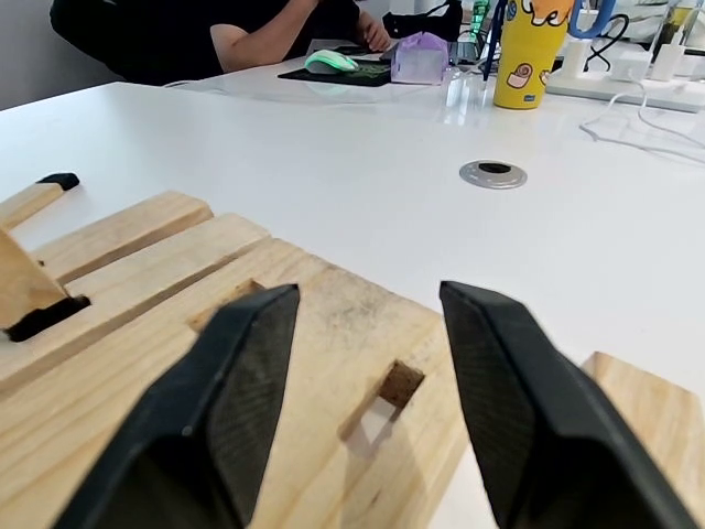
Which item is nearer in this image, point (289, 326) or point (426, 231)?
point (289, 326)

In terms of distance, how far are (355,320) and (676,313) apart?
171 mm

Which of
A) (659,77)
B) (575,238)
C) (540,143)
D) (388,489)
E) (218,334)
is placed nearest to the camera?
(218,334)

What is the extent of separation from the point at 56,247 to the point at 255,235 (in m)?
0.119

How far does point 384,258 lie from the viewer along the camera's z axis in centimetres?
21.7

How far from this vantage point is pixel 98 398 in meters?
0.118

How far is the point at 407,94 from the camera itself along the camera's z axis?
1.883 feet

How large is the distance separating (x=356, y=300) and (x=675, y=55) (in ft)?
2.229

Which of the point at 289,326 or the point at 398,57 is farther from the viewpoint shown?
the point at 398,57

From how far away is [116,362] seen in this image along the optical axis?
13.0 cm

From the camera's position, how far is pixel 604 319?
0.173 metres

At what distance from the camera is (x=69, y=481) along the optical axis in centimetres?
9.7

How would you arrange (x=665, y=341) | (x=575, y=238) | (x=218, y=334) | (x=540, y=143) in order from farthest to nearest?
1. (x=540, y=143)
2. (x=575, y=238)
3. (x=665, y=341)
4. (x=218, y=334)

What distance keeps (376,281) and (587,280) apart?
0.404 ft

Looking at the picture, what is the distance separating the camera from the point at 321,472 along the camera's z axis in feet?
0.324

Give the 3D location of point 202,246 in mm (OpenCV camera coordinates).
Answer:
(-91, -21, 196)

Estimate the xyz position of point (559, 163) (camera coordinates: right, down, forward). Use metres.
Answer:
(0.198, -0.115, 0.328)

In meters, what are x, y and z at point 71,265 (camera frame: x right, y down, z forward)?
(-0.161, -0.009, 0.189)

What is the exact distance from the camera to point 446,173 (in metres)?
0.317

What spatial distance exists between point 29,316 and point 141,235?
0.078 m

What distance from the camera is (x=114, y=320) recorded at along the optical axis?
15.6cm

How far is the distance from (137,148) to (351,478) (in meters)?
0.428

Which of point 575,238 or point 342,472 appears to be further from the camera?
point 575,238
